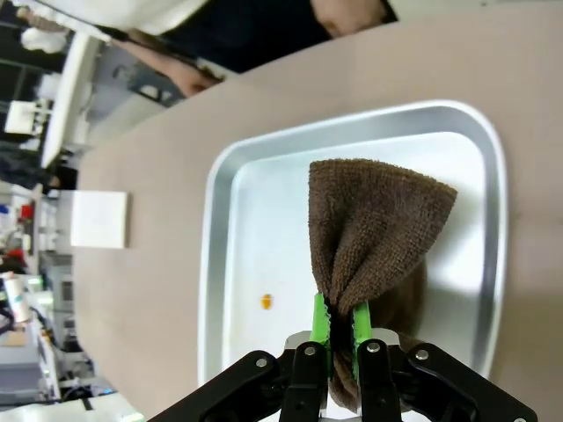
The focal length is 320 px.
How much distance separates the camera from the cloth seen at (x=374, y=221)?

In this image, the depth of the cloth seen at (x=374, y=221) is roughly 123 mm.

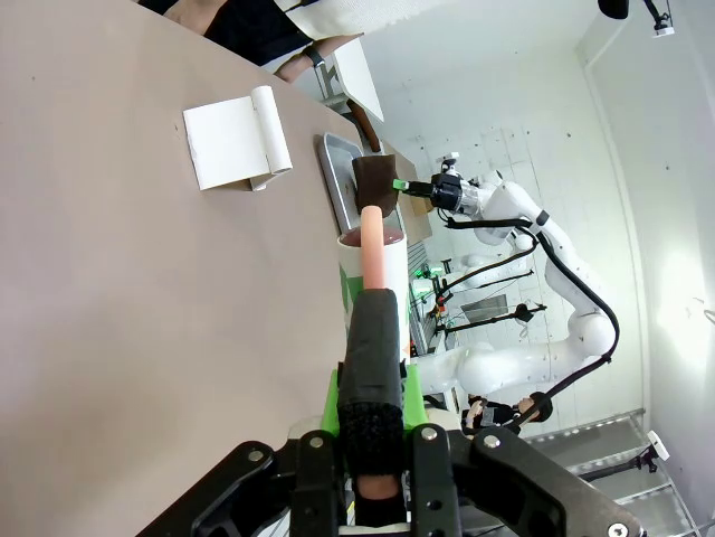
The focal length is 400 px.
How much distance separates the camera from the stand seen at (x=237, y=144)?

In this image, the depth of the stand seen at (x=237, y=144) is roughly 444 mm.

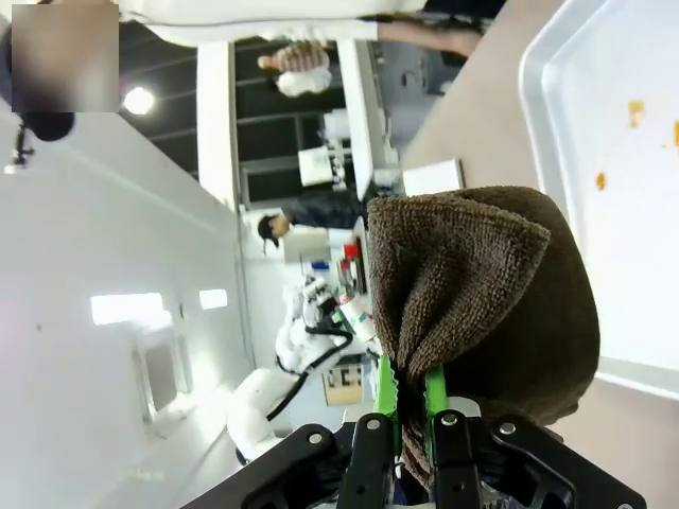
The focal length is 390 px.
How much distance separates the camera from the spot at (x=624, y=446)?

In this image, the depth of the spot at (x=624, y=446) is roughly 275 mm.

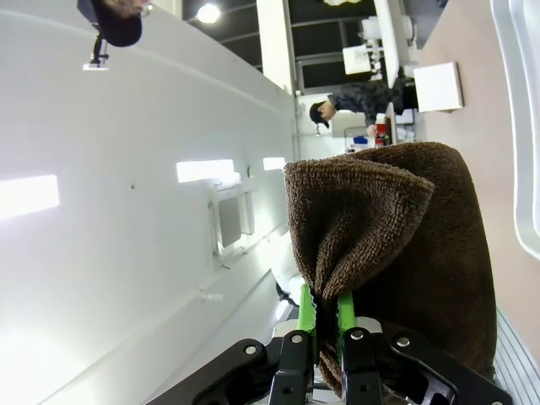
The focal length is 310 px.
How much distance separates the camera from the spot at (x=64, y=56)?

In this image, the depth of the spot at (x=64, y=56) is roughly 1431 mm.

